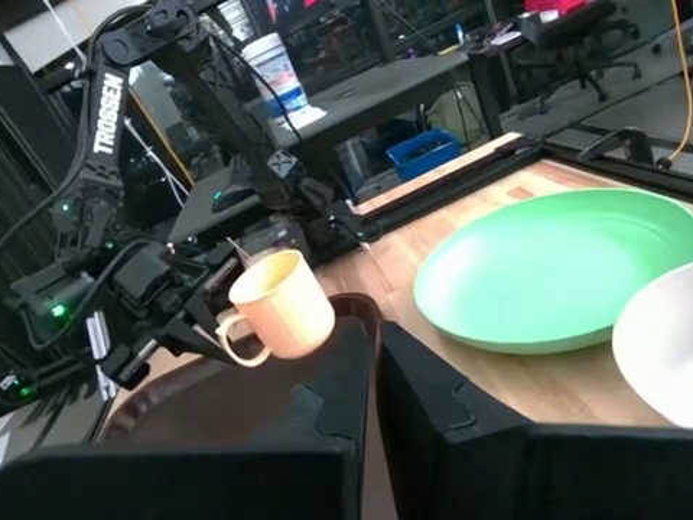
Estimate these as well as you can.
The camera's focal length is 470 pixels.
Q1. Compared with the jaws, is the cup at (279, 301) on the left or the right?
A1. The cup at (279, 301)? left.

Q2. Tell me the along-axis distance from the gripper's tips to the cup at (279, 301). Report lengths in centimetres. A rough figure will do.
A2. Around 32cm forward.

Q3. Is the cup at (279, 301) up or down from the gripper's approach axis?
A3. It's down in the gripper's frame.

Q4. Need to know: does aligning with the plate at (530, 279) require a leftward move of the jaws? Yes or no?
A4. No

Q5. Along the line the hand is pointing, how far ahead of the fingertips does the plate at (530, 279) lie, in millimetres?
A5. 340mm more.

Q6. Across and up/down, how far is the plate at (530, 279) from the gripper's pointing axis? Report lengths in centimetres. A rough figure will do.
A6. It's 20cm right and 13cm down.

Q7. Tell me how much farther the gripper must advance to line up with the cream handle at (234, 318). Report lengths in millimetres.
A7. 333mm ahead.

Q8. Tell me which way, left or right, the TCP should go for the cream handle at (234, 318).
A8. Easy: left.

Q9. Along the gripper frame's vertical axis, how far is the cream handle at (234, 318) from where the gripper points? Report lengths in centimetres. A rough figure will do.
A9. Go 17cm down.

